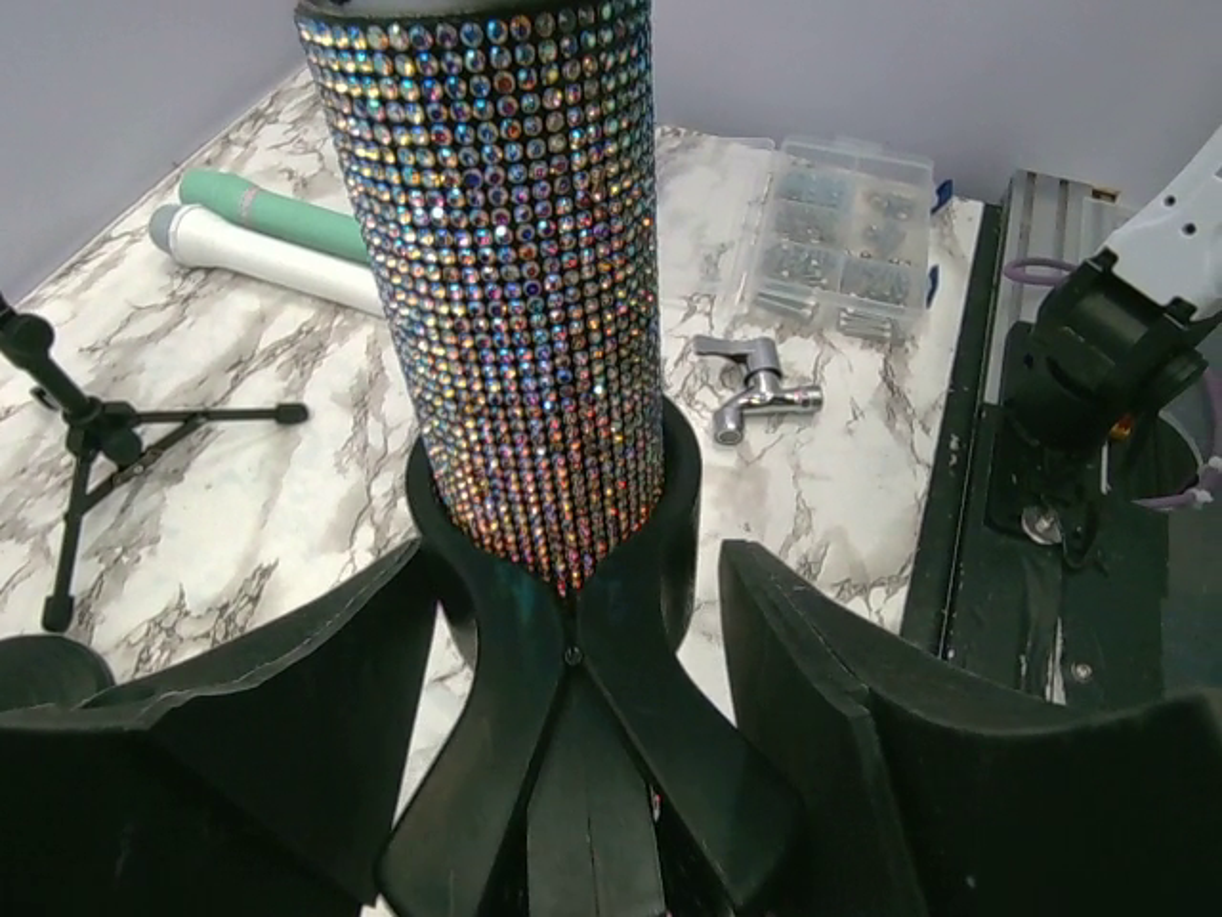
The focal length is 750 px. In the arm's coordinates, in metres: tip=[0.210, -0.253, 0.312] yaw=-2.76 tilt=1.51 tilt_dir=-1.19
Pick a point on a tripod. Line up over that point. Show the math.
Tripod: pixel (100, 425)
Spot straight below the gripper: (584, 562)
Error right in the picture ≈ -0.307 m
Error up in the picture ≈ 0.214 m
Picture right, in the arm's axes = (cos(yaw), sin(yaw)) = (cos(-2.76), sin(-2.76)) = (-0.928, -0.372)
Picture up, in the arm's axes = (-sin(yaw), cos(yaw)) = (0.372, -0.928)
Move = error right · picture right + error up · picture up = -0.307 · (-0.928, -0.372) + 0.214 · (0.372, -0.928) = (0.365, -0.084) m
Target = tip + move = (0.210, -0.253) + (0.365, -0.084) = (0.575, -0.337) m
Length of the move = √(0.365² + (-0.084)²) = 0.375 m
Lined up already (within 0.02 m)? 0.375 ≥ 0.02, so no
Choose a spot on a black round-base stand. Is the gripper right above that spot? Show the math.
Black round-base stand: pixel (592, 788)
Spot straight below the gripper: (584, 562)
Error right in the picture ≈ 0.004 m
Error up in the picture ≈ -0.052 m
Picture right, in the arm's axes = (cos(yaw), sin(yaw)) = (cos(-2.76), sin(-2.76)) = (-0.928, -0.372)
Picture up, in the arm's axes = (-sin(yaw), cos(yaw)) = (0.372, -0.928)
Move = error right · picture right + error up · picture up = 0.004 · (-0.928, -0.372) + (-0.052) · (0.372, -0.928) = (-0.023, 0.047) m
Target = tip + move = (0.210, -0.253) + (-0.023, 0.047) = (0.187, -0.206) m
Length of the move = √((-0.023)² + 0.047²) = 0.052 m
Lined up (within 0.02 m)? 0.052 ≥ 0.02, so no
